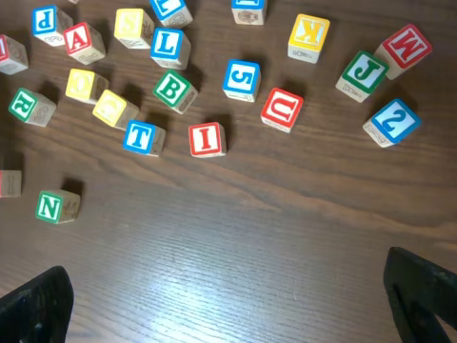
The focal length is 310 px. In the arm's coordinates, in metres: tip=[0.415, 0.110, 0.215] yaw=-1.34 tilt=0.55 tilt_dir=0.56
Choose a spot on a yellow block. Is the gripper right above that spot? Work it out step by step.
Yellow block: pixel (309, 31)
Where the gripper would land: (259, 223)
Offset right in the image ≈ 0.048 m
Offset up in the image ≈ 0.176 m
Image right, in the arm's axes = (cos(yaw), sin(yaw)) = (cos(-1.34), sin(-1.34)) = (0.229, -0.973)
Image up, in the arm's axes = (-sin(yaw), cos(yaw)) = (0.973, 0.229)
Move = offset right * image right + offset up * image up = 0.048 * (0.229, -0.973) + 0.176 * (0.973, 0.229) = (0.182, -0.006) m
Goal = tip + move = (0.415, 0.110) + (0.182, -0.006) = (0.597, 0.104) m
Length of the move = sqrt(0.182^2 + (-0.006)^2) = 0.182 m
Lined up (within 0.02 m)? 0.182 >= 0.02, so no
